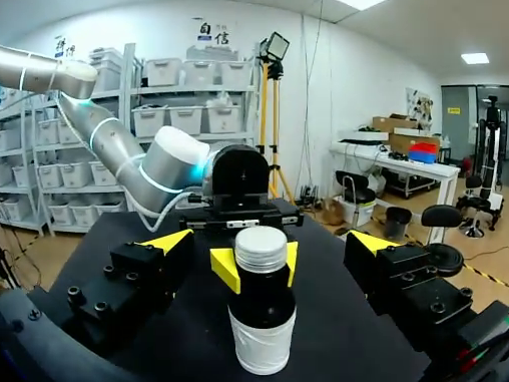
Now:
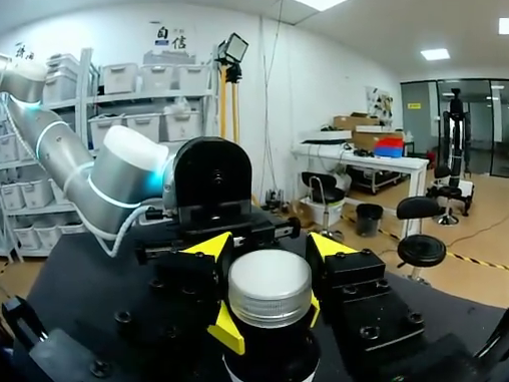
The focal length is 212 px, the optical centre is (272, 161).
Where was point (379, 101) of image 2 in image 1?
[419, 104]
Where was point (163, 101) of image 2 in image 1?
[206, 95]
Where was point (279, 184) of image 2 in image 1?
[314, 181]
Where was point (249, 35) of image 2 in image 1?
[291, 33]
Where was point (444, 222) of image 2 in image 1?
[470, 234]
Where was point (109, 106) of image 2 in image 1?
[152, 97]
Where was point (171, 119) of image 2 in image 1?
[213, 112]
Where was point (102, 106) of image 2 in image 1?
[145, 97]
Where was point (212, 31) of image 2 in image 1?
[255, 28]
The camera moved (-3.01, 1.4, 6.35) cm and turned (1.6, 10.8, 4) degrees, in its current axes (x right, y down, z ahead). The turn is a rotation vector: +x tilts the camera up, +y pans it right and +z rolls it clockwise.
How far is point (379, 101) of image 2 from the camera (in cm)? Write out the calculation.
Match in image 1: (419, 104)
Lens distortion: too large to triangulate
Depth by eye: about 400.4 cm
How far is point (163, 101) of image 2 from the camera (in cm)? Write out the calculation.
Match in image 1: (206, 95)
Lens distortion: too large to triangulate
Depth by eye: about 180.9 cm
